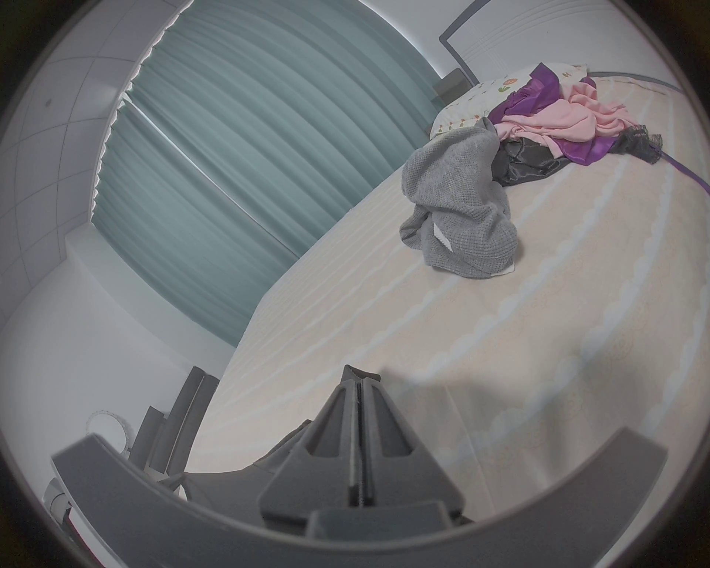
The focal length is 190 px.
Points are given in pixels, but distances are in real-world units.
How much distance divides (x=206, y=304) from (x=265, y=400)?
2.157 metres

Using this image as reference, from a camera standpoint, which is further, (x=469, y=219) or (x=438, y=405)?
(x=469, y=219)

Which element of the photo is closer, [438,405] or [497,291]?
[438,405]

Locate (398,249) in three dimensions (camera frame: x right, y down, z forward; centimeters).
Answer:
(8.2, -6.7, 35.6)

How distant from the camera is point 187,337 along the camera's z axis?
1774 mm

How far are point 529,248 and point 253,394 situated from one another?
60.1 cm

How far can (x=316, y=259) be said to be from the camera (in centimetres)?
82.6

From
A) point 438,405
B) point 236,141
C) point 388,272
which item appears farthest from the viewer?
point 236,141

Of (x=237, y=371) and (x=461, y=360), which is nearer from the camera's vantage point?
(x=461, y=360)

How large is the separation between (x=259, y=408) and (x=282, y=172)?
4.688 ft

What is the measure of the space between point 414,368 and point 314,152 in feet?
4.753

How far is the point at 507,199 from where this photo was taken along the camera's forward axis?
0.216 meters

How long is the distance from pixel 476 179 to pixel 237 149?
1.626m

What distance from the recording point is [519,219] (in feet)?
0.611

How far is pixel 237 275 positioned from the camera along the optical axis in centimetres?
168.7

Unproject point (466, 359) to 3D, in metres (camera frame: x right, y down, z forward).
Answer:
(0.097, 0.066, 0.146)

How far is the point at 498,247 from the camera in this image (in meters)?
0.145

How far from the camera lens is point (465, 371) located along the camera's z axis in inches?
5.53

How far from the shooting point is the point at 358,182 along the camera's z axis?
1.285 m

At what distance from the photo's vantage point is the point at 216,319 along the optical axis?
6.570ft

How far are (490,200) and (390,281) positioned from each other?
7.25 inches

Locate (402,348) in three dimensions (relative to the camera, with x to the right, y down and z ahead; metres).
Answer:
(0.053, 0.072, 0.207)

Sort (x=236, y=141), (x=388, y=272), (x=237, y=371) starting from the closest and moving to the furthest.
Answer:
(x=388, y=272) < (x=237, y=371) < (x=236, y=141)
